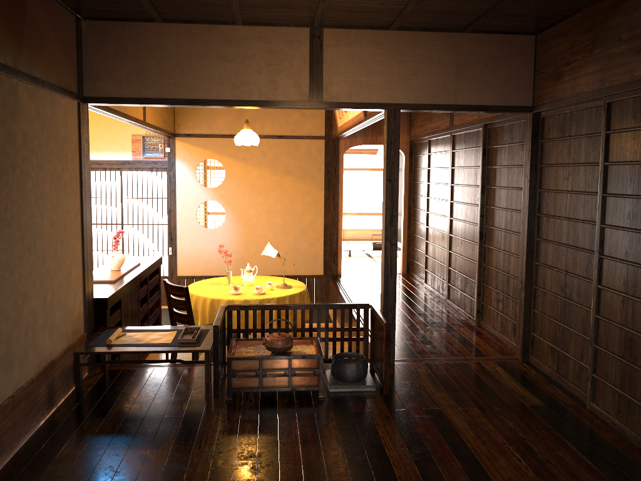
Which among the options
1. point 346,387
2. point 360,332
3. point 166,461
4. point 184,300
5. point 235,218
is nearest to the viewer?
point 166,461

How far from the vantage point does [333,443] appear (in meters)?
3.11

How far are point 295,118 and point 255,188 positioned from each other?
116cm

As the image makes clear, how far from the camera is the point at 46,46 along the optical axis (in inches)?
134

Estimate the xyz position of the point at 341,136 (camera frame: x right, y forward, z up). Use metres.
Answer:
(0.28, 7.37, 1.17)

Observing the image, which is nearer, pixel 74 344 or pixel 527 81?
pixel 74 344

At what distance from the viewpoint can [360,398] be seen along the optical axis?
12.3 feet

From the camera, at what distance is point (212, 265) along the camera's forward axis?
812 cm

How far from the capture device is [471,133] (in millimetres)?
5751

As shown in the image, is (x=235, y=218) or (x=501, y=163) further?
(x=235, y=218)

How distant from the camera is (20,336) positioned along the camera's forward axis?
121 inches

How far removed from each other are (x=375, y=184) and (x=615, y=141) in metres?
13.5

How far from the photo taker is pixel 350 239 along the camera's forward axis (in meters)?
12.6

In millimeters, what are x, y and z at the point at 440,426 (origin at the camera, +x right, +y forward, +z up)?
(722, 3344, -1215)

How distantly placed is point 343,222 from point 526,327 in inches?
483

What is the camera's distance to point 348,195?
16.7 m

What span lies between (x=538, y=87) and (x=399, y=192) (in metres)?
8.02

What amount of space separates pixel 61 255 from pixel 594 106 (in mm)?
3630

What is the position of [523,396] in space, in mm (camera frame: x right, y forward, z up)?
(1391, 3800, -1180)

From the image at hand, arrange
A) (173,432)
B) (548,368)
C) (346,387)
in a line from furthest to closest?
(548,368), (346,387), (173,432)

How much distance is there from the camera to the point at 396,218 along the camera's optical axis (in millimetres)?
4334

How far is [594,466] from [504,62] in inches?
114

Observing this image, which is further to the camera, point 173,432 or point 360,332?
point 360,332
